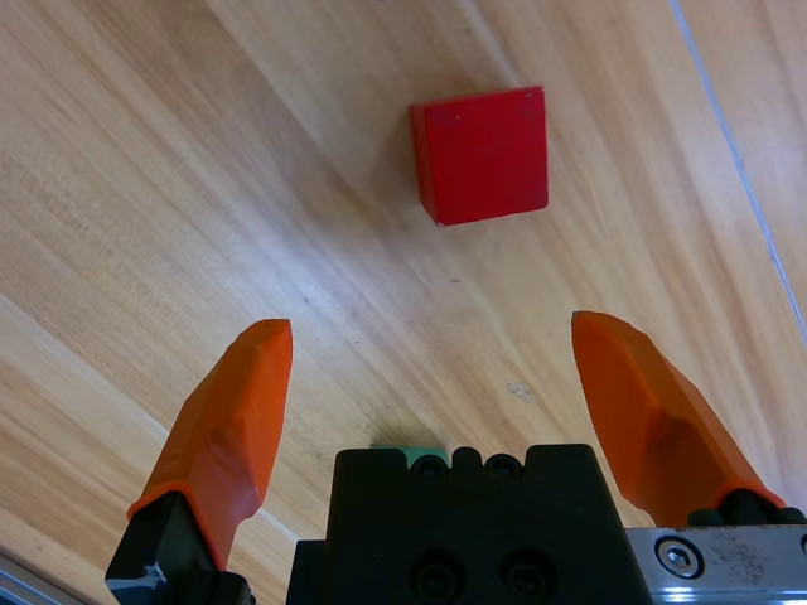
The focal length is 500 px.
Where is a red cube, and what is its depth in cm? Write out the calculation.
Location: (482, 154)
Edges: (475, 94), (492, 218)
Apparent size = √((492 - 475)² + (218 - 94)²) = 125 px
Actual size ≈ 4.0 cm
Distance = focal length × actual size / apparent size = 500 × 4.0 / 125 = 16.0 cm
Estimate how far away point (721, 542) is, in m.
0.071
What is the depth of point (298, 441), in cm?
24.7
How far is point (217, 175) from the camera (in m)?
0.194
